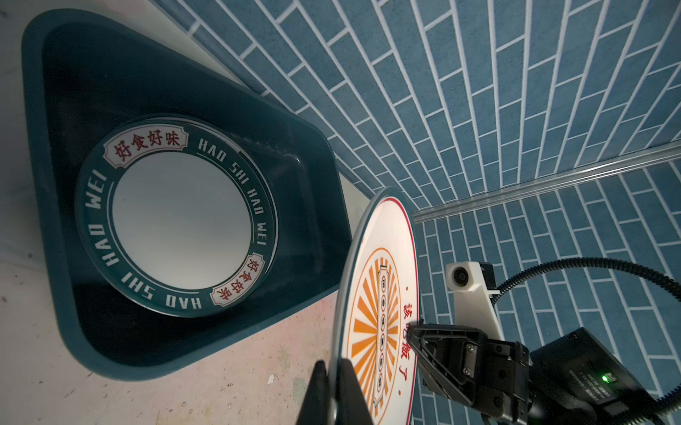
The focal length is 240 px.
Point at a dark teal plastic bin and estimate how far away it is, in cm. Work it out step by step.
Location: (103, 77)
Edge pixels: (168, 48), (214, 352)
Size in the image = √((214 - 168)² + (352 - 48)²) = 307 px
Actual size ≈ 25.0 cm
Depth = focal length × actual size / size in the image = 240 × 25.0 / 307 = 19.5 cm
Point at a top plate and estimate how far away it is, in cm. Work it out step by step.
Location: (176, 210)
Edge pixels: (112, 285), (239, 147)
Size in the image = √((239 - 112)² + (285 - 147)²) = 188 px
Actual size ≈ 18.0 cm
Depth = focal length × actual size / size in the image = 240 × 18.0 / 188 = 23.0 cm
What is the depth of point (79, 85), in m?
0.20
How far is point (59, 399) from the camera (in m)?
0.17
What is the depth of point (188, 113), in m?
0.28
